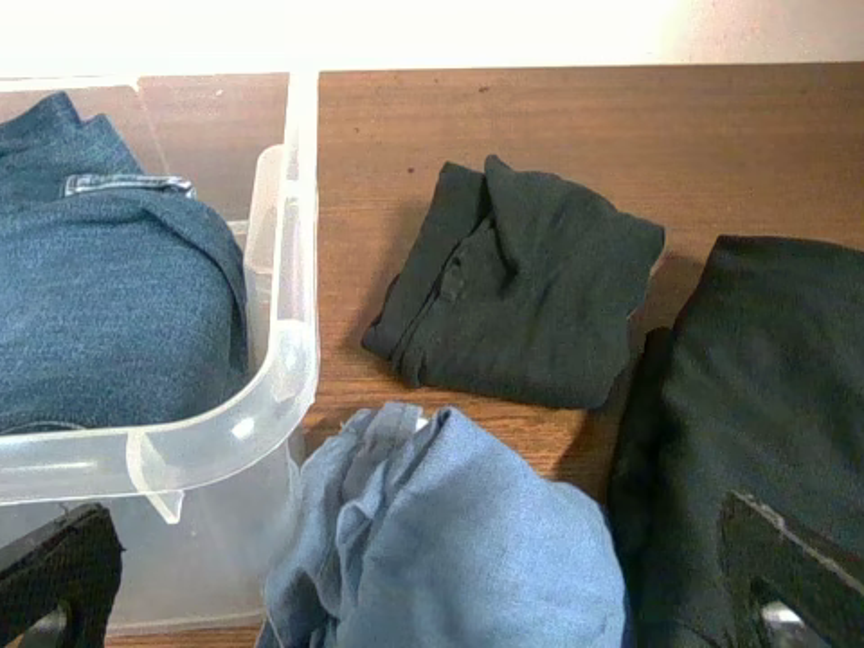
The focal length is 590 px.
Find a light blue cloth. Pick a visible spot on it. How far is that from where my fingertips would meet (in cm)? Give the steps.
Where the fingertips would meet: pixel (393, 536), depth ≈ 9.5 cm
Light blue cloth: pixel (452, 539), depth ≈ 17.1 cm
Forward = object depth - fingertip depth = 17.1 - 9.5 = 7.6 cm
Right of the fingertips ≈ 1.7 cm
Down from the fingertips ≈ 2.9 cm
Total distance = √(forward² + right² + down²) = √(7.6² + 1.7² + 2.9²) = 8.3 cm
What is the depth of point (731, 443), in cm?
22.3
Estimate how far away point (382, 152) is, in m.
0.46
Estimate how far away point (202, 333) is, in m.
0.22
